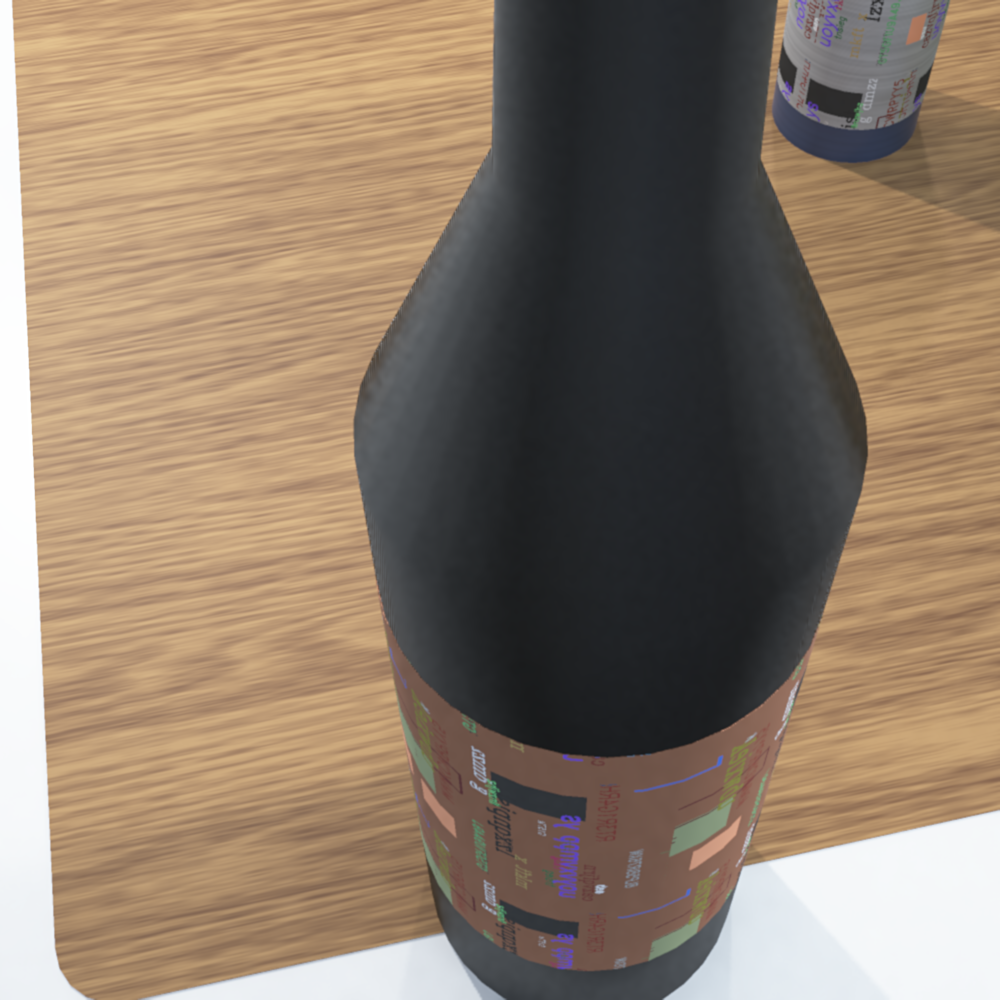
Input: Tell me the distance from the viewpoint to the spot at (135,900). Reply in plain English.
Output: The camera is 37 cm from the spot at (135,900).
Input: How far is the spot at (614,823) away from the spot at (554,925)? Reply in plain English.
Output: Best guess: 6 cm.
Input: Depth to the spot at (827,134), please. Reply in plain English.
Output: Roughly 51 cm.
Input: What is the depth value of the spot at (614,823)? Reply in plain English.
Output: About 25 cm from the camera.
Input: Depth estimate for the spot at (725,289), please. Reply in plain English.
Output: It's roughly 17 cm from the lens.
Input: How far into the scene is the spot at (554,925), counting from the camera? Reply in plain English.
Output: About 30 cm.
